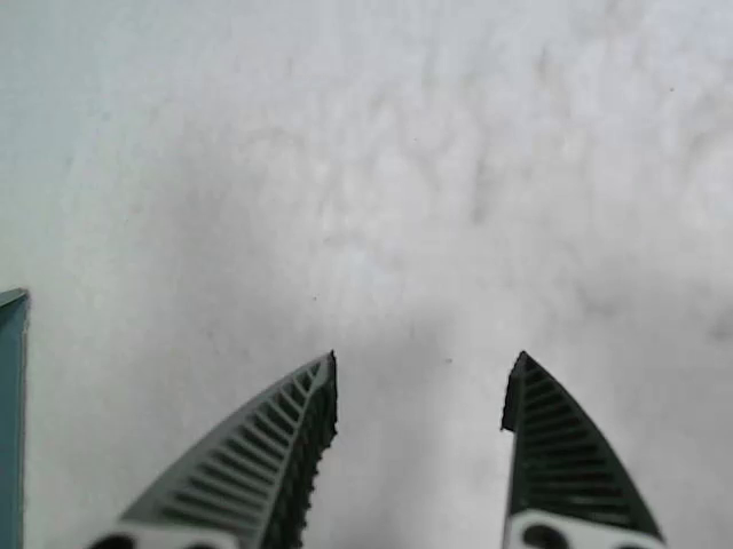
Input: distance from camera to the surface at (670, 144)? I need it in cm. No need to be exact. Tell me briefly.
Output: In camera coordinates, the surface at (670, 144) has a depth of 14 cm.
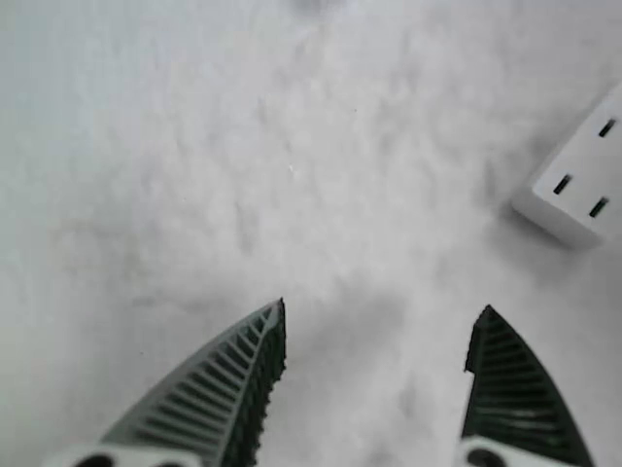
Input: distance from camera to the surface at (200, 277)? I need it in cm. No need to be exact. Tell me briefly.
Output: In camera coordinates, the surface at (200, 277) has a depth of 16 cm.
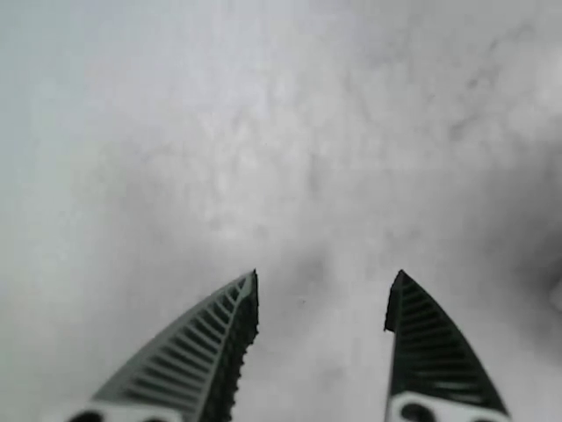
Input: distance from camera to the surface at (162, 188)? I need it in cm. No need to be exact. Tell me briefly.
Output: In camera coordinates, the surface at (162, 188) has a depth of 18 cm.
